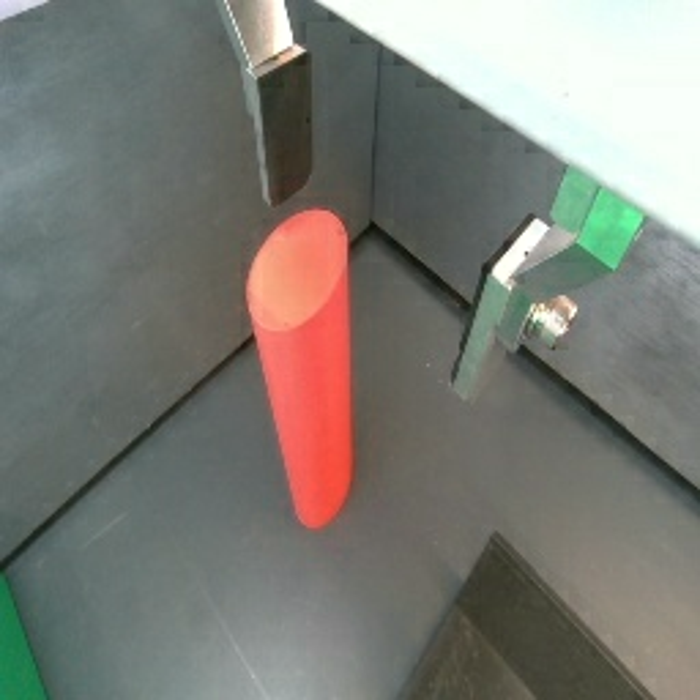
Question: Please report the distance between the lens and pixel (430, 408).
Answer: 0.313 metres.

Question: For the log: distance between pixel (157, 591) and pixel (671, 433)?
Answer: 0.335 metres.

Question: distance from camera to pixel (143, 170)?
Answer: 0.297 metres.

